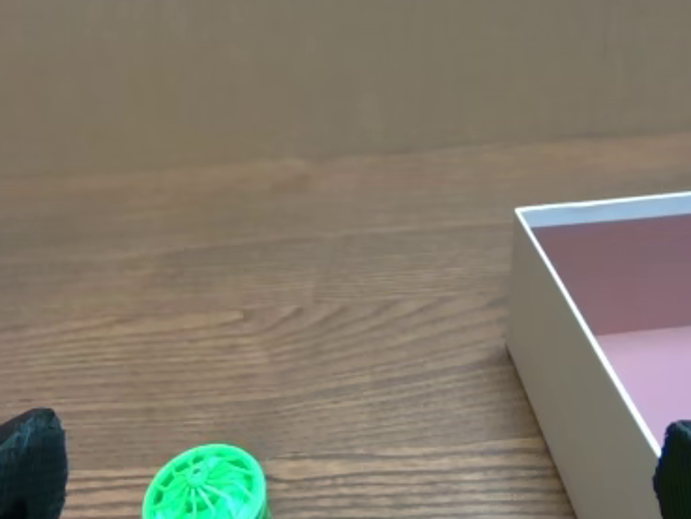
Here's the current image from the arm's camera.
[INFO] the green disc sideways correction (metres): left by 0.065
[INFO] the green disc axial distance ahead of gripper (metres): 0.105
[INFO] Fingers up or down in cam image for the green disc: down
